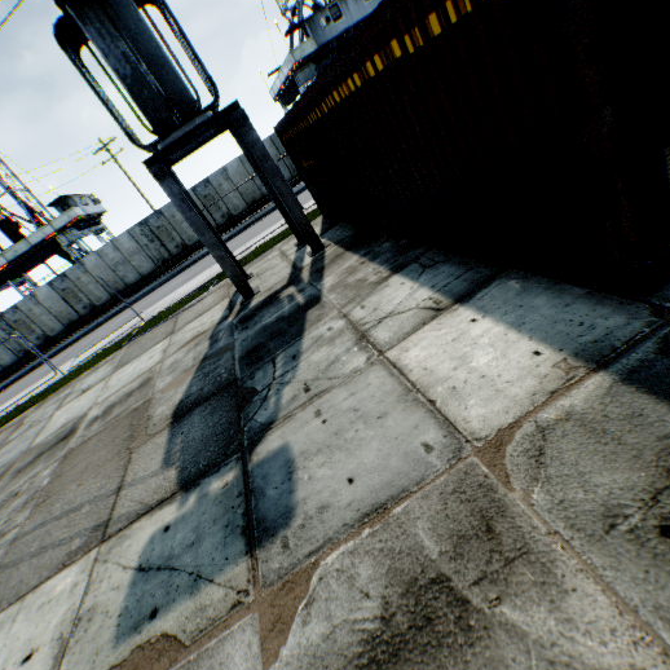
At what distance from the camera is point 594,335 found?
3352mm

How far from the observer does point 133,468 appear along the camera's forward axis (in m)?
6.02

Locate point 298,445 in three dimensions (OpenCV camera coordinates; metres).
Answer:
(-0.38, 1.18, 4.31)

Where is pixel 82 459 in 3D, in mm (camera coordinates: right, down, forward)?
(-4586, 2303, 7529)

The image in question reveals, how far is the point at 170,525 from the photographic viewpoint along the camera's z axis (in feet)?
14.3

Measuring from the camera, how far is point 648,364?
9.36 feet

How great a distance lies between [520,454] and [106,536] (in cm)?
480

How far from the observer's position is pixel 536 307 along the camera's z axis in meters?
4.08

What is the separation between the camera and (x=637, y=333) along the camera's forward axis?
314cm

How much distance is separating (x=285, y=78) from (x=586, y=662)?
3951 centimetres

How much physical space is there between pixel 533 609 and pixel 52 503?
7.31 m

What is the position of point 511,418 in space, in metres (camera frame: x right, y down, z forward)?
(1.36, 0.65, 3.10)

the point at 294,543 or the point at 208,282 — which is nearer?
the point at 294,543

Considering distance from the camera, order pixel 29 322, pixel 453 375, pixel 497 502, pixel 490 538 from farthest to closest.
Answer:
pixel 29 322 → pixel 453 375 → pixel 497 502 → pixel 490 538

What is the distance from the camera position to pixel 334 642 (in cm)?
241

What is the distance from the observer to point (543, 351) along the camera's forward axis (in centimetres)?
352

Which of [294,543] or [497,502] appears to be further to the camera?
[294,543]

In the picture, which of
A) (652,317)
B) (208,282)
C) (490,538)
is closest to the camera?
(490,538)

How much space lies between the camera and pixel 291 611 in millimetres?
2740

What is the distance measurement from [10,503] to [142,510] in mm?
4690

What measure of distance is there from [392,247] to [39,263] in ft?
143

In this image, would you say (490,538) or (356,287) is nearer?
(490,538)

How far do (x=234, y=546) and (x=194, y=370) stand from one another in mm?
5191
